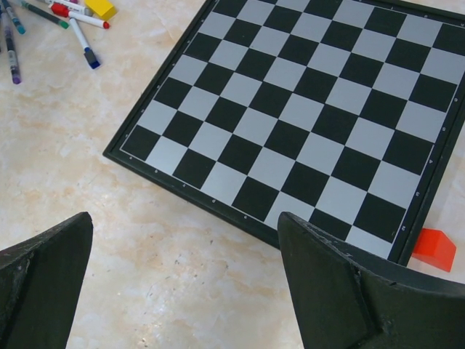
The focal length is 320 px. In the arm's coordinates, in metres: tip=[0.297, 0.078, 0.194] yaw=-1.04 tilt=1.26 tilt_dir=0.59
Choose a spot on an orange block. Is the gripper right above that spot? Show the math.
Orange block: at (436, 249)
Going straight down, the gripper lands at: (219, 265)
Error right in the picture ≈ 0.187 m
Error up in the picture ≈ 0.007 m
Picture right, in the arm's axes = (cos(yaw), sin(yaw)) = (cos(-1.04), sin(-1.04)) = (0.506, -0.862)
Picture up, in the arm's axes = (-sin(yaw), cos(yaw)) = (0.862, 0.506)
Move = error right · picture right + error up · picture up = 0.187 · (0.506, -0.862) + 0.007 · (0.862, 0.506) = (0.101, -0.158) m
Target = tip + move = (0.297, 0.078) + (0.101, -0.158) = (0.398, -0.080) m
Length of the move = √(0.101² + (-0.158)²) = 0.188 m
Lined up (within 0.02 m)? 0.188 ≥ 0.02, so no
